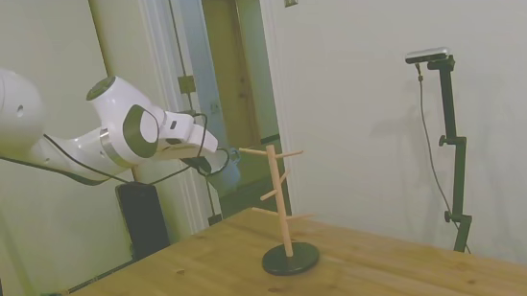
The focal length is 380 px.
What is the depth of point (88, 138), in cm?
69.9
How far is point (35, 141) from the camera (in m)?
0.53
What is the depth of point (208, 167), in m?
0.98
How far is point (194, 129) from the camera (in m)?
0.83
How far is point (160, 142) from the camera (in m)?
0.81
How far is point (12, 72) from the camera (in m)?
0.49
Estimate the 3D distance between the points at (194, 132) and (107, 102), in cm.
18.3
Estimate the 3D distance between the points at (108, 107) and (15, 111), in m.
0.22
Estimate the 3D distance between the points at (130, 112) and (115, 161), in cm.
9.5
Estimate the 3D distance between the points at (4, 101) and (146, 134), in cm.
25.0
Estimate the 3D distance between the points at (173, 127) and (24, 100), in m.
0.33
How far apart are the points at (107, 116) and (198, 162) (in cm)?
27.2
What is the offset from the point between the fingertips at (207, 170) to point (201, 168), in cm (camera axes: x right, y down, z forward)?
-0.9, -0.5, -3.0
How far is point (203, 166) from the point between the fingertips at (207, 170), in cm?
4.1
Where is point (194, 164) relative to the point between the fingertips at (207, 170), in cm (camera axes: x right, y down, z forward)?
-2.2, -1.5, -4.5
